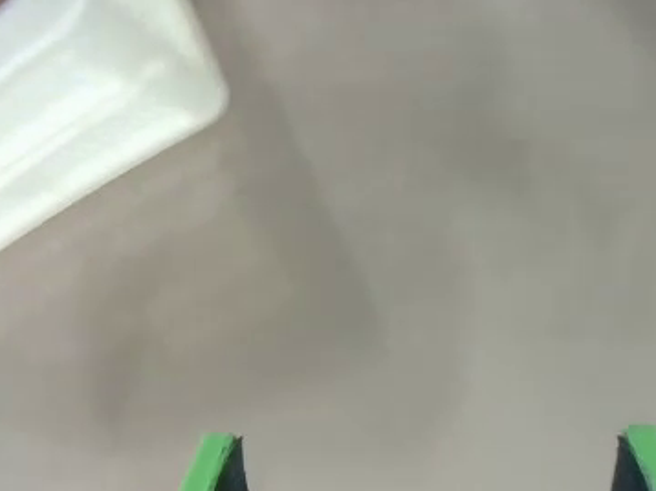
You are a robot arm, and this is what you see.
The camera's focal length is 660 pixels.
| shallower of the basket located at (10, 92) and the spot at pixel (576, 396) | basket located at (10, 92) |
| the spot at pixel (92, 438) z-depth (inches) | 14.9 |
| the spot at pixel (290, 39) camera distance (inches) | 14.2 |
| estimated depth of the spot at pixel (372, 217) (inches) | 13.8 |
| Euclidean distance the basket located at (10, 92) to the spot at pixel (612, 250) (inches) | 11.6 |
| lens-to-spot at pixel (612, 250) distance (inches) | 12.9 |
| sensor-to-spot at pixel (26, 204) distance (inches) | 13.5 |
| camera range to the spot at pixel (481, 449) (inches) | 13.4 |
